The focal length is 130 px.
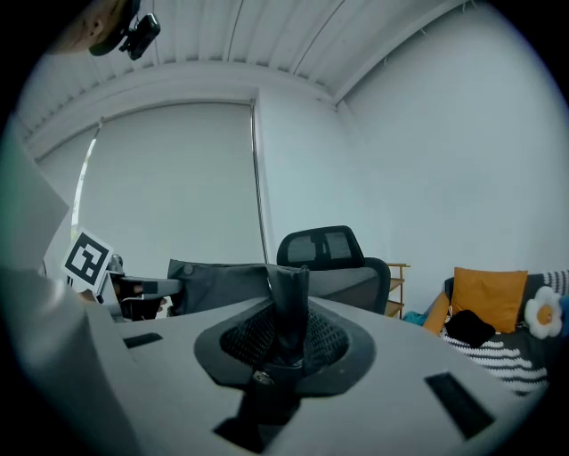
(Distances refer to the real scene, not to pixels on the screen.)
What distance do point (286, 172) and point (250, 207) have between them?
388mm

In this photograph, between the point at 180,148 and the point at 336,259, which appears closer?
the point at 336,259

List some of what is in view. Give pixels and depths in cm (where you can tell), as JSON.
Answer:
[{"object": "bag", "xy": [219, 280]}, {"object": "chair", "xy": [332, 251], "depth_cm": 56.7}, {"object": "strap", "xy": [290, 307]}]

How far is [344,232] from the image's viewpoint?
1.746 ft

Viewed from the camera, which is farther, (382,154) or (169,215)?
(382,154)

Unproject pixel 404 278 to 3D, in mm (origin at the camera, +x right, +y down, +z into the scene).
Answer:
(1220, 509, 1040)

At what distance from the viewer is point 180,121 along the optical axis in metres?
0.842

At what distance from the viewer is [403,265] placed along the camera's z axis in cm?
90.0

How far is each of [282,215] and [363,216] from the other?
2.988 feet

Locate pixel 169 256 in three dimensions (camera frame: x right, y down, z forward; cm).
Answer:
(-79.6, 19.8, 75.6)

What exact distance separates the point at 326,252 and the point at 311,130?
3.924 ft

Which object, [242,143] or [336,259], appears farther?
[242,143]

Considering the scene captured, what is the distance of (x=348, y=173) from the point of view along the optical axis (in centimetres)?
125.7

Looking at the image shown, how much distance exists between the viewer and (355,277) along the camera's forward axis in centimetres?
50.2

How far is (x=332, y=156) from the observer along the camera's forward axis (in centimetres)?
119.4

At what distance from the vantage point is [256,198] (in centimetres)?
106.9

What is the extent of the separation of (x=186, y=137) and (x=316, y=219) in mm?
1289

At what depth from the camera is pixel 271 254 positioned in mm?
970
